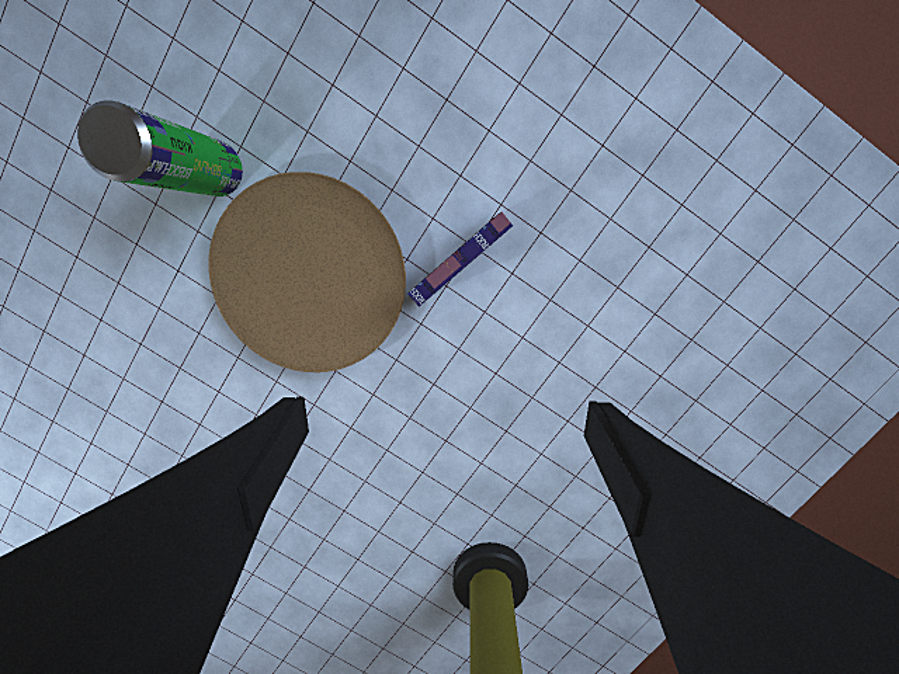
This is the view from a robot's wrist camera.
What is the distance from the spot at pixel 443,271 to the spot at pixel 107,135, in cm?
26.2 centimetres.
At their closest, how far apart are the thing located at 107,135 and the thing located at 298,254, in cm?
0.9 centimetres.
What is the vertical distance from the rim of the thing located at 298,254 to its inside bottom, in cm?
1.2 centimetres.
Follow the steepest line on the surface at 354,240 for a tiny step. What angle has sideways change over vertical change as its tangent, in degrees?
90°.
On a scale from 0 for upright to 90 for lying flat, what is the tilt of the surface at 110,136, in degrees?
90°.
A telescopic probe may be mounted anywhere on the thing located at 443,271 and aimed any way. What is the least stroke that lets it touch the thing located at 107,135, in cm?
20.0 centimetres.
